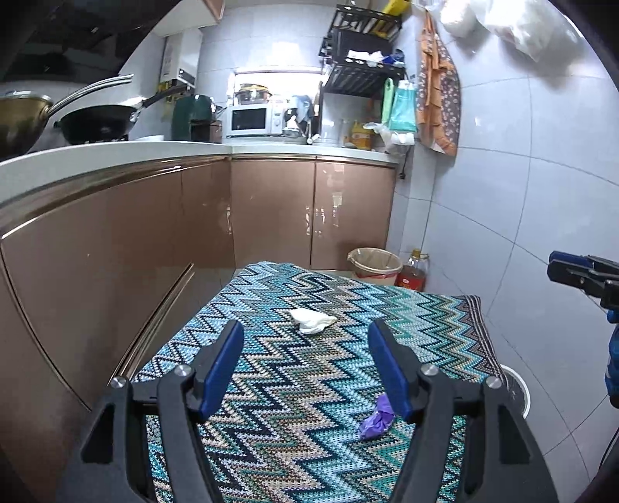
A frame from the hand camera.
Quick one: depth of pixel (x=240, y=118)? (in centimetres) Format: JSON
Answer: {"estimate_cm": 146.9}
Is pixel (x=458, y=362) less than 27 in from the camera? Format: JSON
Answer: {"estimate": true}
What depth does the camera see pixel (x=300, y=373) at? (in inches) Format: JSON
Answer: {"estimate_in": 12.7}
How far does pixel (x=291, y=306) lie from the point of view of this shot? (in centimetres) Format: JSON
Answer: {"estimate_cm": 47.0}
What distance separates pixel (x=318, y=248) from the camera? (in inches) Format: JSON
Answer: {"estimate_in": 54.0}
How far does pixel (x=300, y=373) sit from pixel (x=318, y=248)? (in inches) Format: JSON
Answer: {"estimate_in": 42.4}
